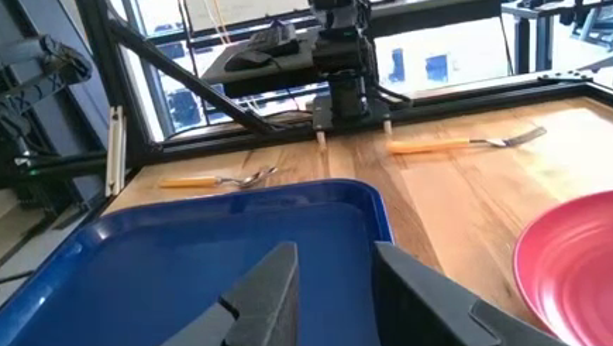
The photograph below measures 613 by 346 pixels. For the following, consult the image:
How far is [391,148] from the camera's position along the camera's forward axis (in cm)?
65.6

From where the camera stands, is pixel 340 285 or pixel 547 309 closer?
pixel 547 309

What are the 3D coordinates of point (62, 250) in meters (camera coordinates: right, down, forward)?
(-0.274, 0.087, 0.504)

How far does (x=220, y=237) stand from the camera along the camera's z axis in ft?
1.664

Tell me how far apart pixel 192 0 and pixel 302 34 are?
256.0 cm

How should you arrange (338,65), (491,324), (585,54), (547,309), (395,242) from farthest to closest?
(585,54), (338,65), (395,242), (547,309), (491,324)

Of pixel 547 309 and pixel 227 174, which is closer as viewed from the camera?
pixel 547 309

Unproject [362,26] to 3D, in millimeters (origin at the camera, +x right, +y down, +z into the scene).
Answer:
(88, -229, 724)

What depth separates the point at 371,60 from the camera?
0.724m

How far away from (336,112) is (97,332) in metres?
0.505

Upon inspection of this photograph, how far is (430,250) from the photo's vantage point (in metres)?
0.416

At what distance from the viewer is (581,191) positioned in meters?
0.466

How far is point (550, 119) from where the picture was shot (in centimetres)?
66.9

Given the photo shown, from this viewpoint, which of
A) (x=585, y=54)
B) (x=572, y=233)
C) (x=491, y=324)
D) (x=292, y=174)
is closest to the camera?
(x=491, y=324)

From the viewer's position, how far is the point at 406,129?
0.735 m

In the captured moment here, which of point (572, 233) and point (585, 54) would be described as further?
point (585, 54)

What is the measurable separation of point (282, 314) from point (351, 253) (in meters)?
0.368

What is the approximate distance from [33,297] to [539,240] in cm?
46.2

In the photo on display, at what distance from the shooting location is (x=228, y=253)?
0.474m

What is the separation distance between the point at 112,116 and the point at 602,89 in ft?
2.509

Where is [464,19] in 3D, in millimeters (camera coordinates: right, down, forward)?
(385, -375, 1135)

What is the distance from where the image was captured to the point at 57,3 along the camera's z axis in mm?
2572

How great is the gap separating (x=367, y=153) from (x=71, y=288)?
0.419 metres
